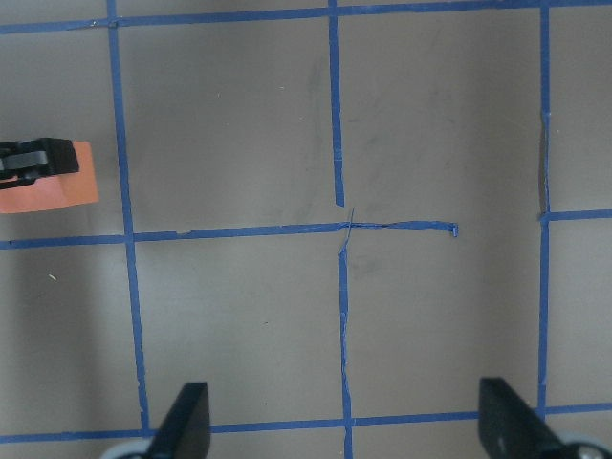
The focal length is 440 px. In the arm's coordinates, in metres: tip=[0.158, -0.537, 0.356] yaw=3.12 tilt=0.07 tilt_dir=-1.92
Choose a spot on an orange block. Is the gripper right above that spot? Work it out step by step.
Orange block: pixel (64, 190)
Going straight down, the gripper lands at: (315, 269)
Error right in the image ≈ -0.231 m
Error up in the image ≈ 0.090 m
Image right, in the arm's axes = (cos(yaw), sin(yaw)) = (cos(3.12), sin(3.12)) = (-1.000, 0.022)
Image up, in the arm's axes = (-sin(yaw), cos(yaw)) = (-0.022, -1.000)
Move = error right × image right + error up × image up = -0.231 × (-1.000, 0.022) + 0.090 × (-0.022, -1.000) = (0.229, -0.095) m
New position = tip + move = (0.158, -0.537) + (0.229, -0.095) = (0.387, -0.632) m
Distance to move = √(0.229² + (-0.095)²) = 0.248 m
Lined up (within 0.02 m)? 0.248 ≥ 0.02, so no
